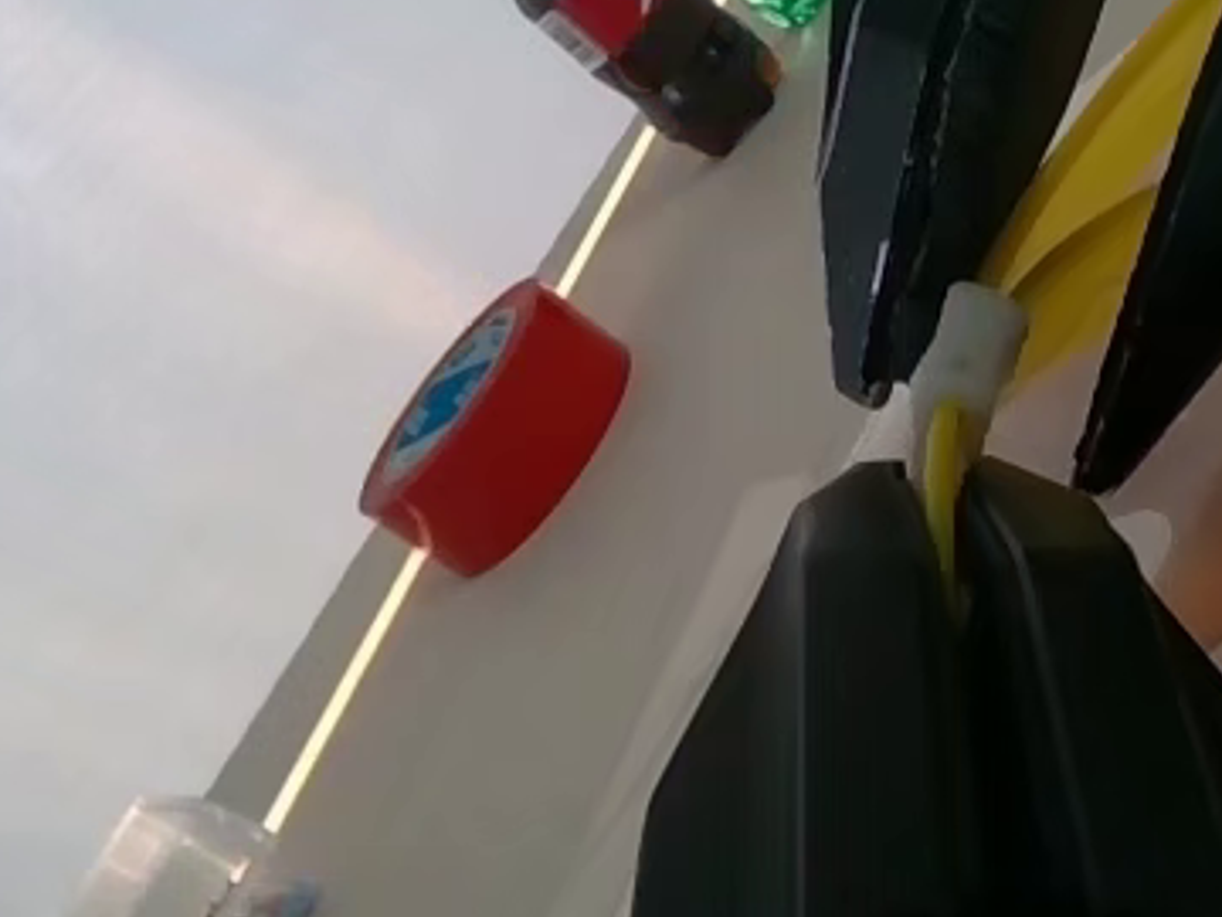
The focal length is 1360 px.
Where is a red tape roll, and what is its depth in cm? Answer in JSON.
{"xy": [507, 416], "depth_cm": 48.1}
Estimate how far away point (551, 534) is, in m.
0.470
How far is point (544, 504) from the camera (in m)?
0.485
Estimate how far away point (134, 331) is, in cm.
80.1
